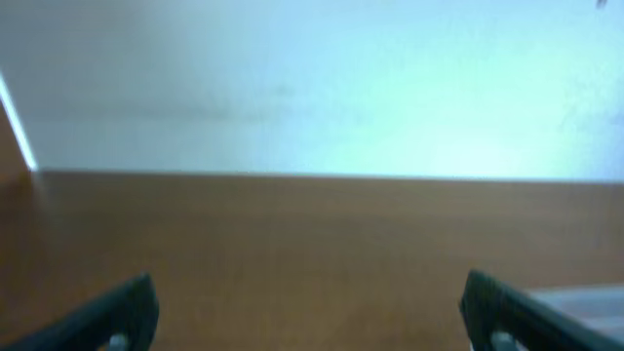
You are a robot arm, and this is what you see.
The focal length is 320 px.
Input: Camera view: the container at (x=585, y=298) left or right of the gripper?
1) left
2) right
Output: 2)
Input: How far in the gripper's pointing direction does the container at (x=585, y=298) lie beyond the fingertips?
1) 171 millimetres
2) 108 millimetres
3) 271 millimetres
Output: 2)
